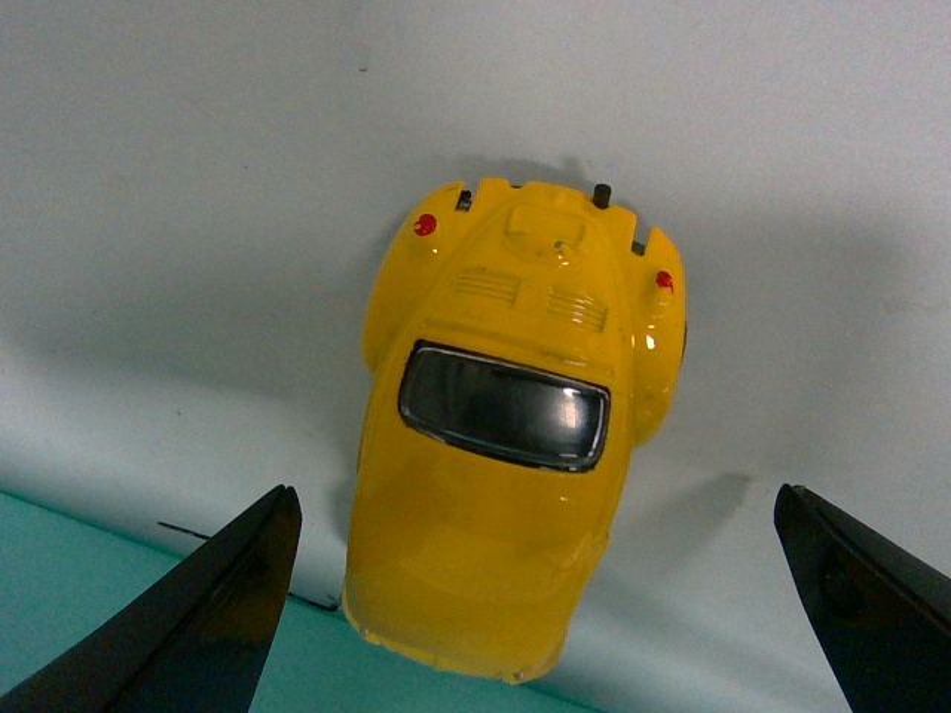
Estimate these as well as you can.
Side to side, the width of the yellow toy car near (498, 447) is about 3.5 cm.
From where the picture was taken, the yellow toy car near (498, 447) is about 7.5 cm away.
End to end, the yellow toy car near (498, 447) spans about 7.4 cm.
